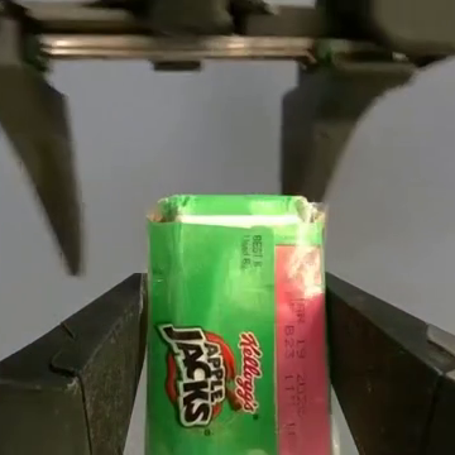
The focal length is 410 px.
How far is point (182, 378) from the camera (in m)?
0.09
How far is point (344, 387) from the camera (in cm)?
8.9
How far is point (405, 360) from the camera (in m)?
0.07
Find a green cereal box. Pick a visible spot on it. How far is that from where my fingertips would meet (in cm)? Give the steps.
Where the fingertips would meet: pixel (239, 295), depth ≈ 10.9 cm
Green cereal box: pixel (234, 321), depth ≈ 8.8 cm
Forward = object depth - fingertip depth = 8.8 - 10.9 = -2.1 cm
Right of the fingertips ≈ -0.3 cm
Down from the fingertips ≈ 0.2 cm
Straight-line distance = √(forward² + right² + down²) = √((-2.1)² + (-0.3)² + 0.2²) = 2.1 cm
